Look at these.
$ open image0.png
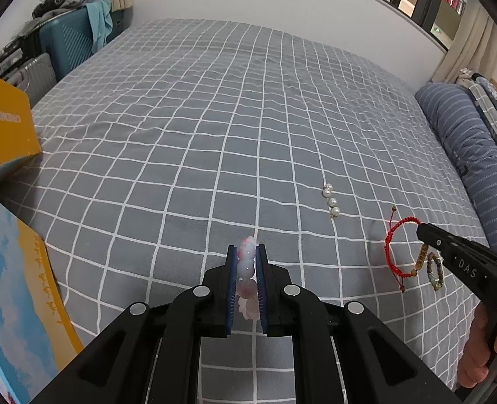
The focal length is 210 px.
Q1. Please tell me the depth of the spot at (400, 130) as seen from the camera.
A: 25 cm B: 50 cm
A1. B: 50 cm

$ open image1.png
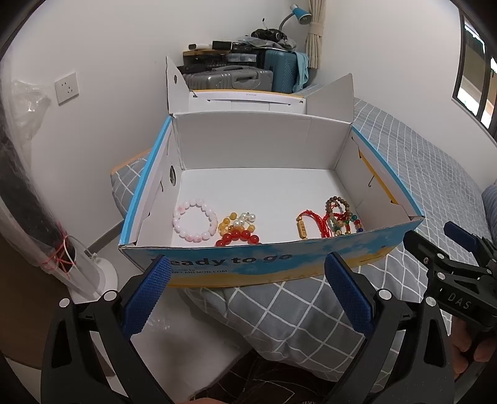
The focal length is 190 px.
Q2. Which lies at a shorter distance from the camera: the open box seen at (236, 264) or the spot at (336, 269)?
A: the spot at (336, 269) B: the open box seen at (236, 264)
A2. A: the spot at (336, 269)

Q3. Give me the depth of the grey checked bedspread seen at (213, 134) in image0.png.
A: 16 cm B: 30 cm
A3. B: 30 cm

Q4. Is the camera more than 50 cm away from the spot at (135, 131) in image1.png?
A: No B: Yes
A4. B: Yes

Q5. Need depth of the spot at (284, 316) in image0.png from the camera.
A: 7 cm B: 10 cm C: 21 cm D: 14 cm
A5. A: 7 cm

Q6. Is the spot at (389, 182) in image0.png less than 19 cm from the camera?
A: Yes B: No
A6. B: No

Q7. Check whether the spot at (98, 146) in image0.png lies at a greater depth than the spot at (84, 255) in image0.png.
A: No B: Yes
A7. B: Yes

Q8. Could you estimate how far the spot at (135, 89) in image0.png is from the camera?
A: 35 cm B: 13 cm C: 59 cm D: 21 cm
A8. A: 35 cm

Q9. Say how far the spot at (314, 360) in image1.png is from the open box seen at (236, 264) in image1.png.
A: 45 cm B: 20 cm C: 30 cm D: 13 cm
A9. B: 20 cm

